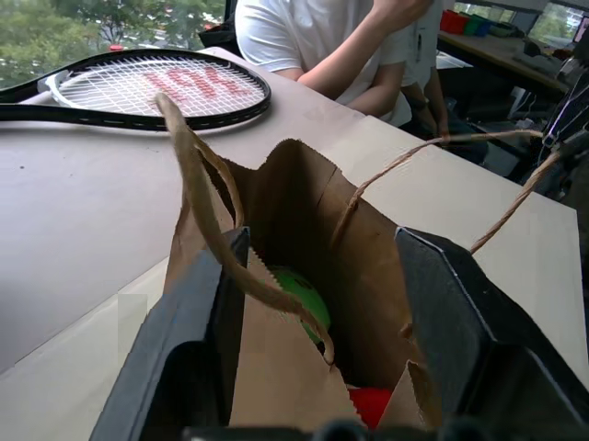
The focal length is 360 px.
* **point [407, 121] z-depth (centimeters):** 102
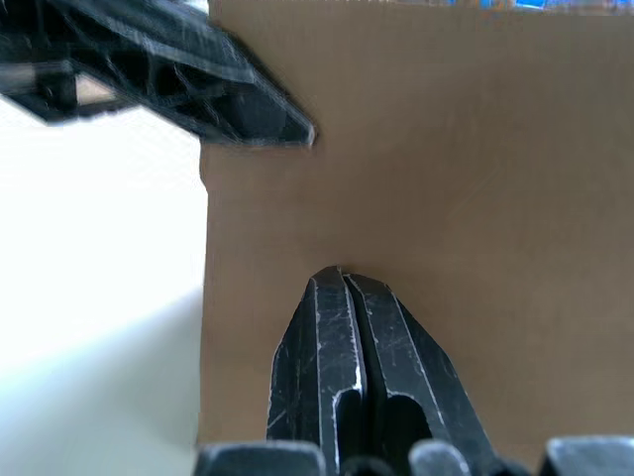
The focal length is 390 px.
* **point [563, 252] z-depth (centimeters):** 8
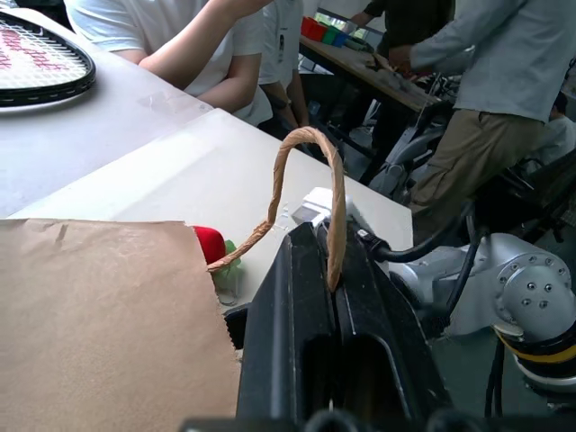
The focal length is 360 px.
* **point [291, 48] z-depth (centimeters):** 114
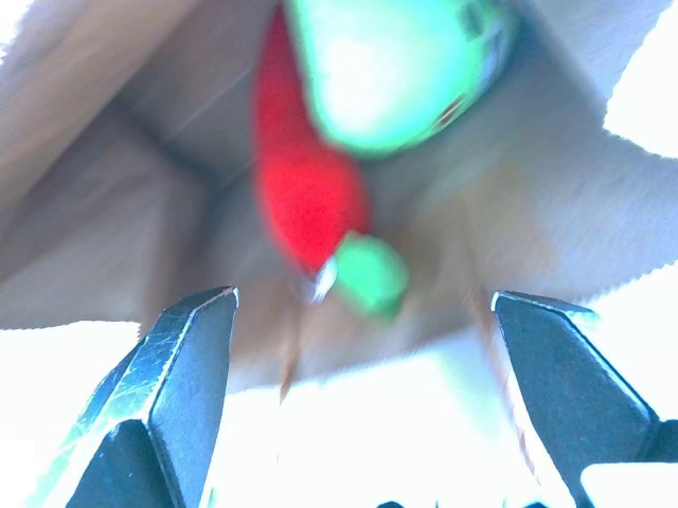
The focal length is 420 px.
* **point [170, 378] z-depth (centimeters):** 6
